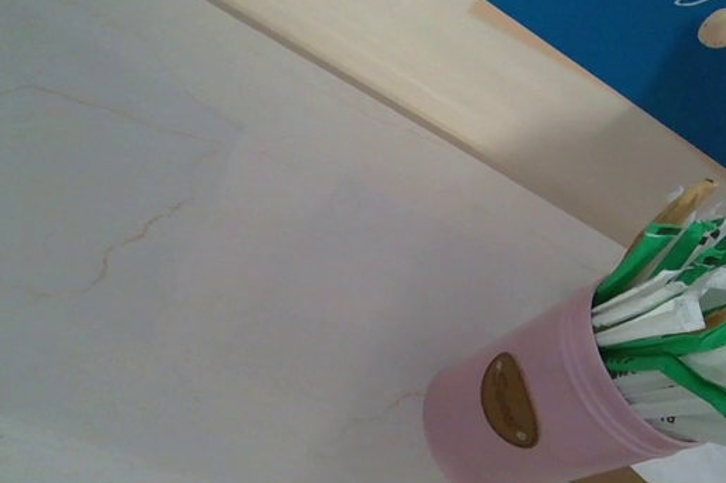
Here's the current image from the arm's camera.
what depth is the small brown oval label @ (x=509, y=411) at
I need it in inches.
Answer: The depth is 12.9 in.
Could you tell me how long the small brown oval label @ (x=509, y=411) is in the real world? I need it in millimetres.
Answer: Looks like 54 mm.
